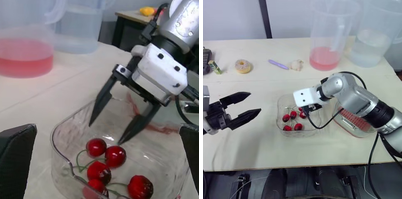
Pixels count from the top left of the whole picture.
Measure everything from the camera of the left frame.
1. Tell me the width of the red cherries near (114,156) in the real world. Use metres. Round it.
My estimate is 0.03 m.
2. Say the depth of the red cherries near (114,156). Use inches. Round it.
Roughly 11 in from the viewpoint.
